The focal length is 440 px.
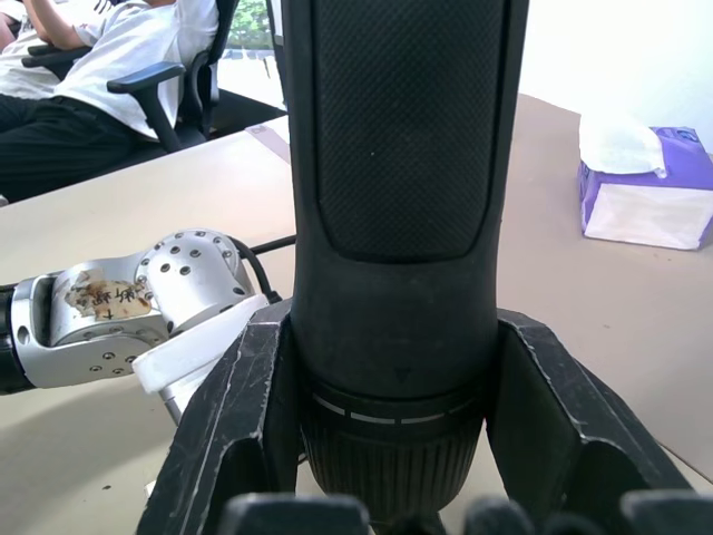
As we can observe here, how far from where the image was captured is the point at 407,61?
5.4 centimetres

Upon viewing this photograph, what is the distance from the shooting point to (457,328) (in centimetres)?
7.0

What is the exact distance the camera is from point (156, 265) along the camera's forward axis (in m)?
0.226

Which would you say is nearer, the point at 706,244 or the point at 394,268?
the point at 394,268

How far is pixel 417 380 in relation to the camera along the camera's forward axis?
71 millimetres

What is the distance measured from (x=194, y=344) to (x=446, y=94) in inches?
5.87

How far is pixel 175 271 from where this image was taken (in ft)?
0.726

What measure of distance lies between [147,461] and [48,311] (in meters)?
0.115

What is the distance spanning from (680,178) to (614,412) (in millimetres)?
396

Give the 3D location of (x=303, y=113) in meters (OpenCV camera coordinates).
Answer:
(-0.007, -0.020, 0.059)

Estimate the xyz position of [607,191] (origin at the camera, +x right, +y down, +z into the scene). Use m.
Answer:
(0.216, -0.062, 0.368)

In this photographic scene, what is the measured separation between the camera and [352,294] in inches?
2.62

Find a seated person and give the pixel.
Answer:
(99,67)

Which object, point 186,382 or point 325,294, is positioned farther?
point 186,382

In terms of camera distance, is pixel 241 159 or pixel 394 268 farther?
pixel 241 159

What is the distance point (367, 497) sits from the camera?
84 millimetres

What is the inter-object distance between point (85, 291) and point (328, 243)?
20.9 centimetres

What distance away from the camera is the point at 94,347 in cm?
22.4
